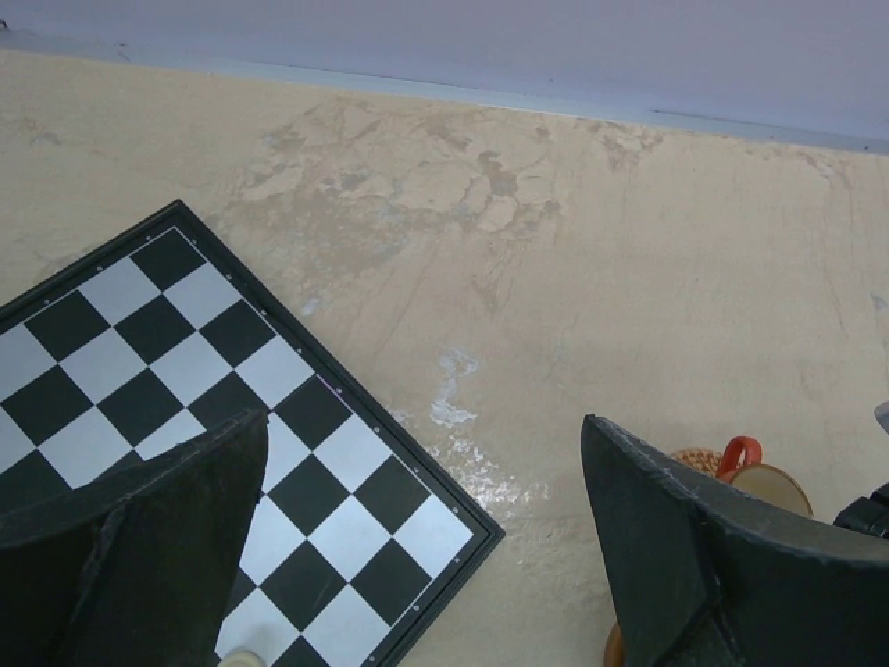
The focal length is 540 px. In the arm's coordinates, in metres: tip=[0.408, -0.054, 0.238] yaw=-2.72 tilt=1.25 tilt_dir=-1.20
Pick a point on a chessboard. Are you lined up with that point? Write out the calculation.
Chessboard: pixel (143, 346)
Going straight down, the gripper lands at: (376, 505)
Gap right in the picture ≈ -0.149 m
Gap up in the picture ≈ 0.090 m
Picture right, in the arm's axes = (cos(yaw), sin(yaw)) = (cos(-2.72), sin(-2.72)) = (-0.912, -0.409)
Picture up, in the arm's axes = (-sin(yaw), cos(yaw)) = (0.409, -0.912)
Move = gap right · picture right + gap up · picture up = -0.149 · (-0.912, -0.409) + 0.090 · (0.409, -0.912) = (0.173, -0.021) m
New position = tip + move = (0.408, -0.054) + (0.173, -0.021) = (0.581, -0.075) m
Length of the move = √(0.173² + (-0.021)²) = 0.174 m
Lined up (within 0.02 m)? 0.174 ≥ 0.02, so no
